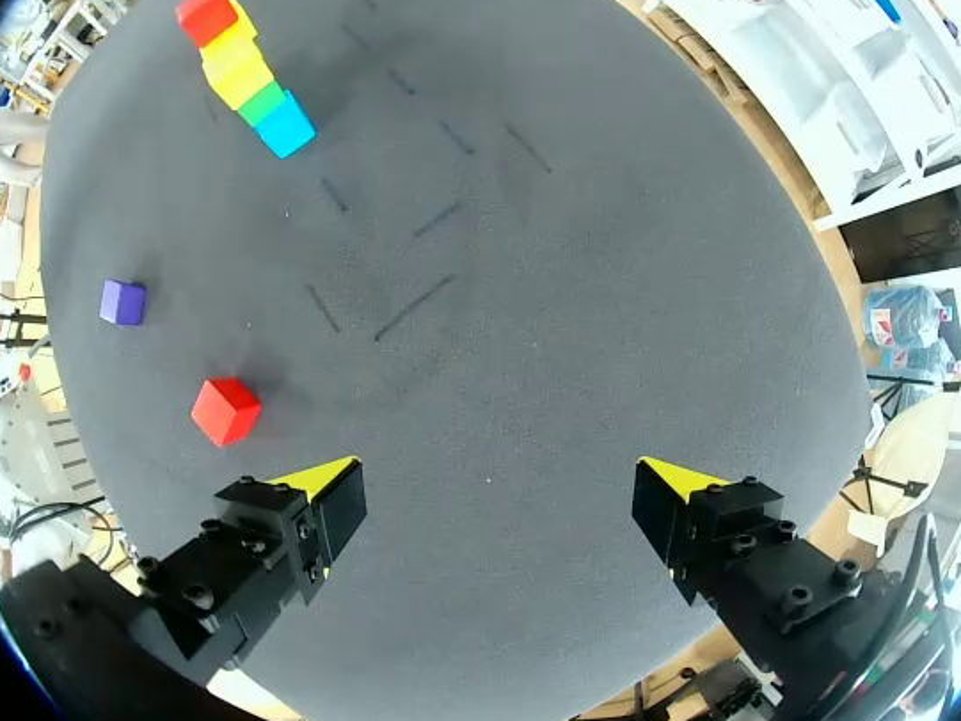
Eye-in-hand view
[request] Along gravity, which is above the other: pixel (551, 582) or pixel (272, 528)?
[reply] Pixel (272, 528).
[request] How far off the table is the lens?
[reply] 0.213 meters.
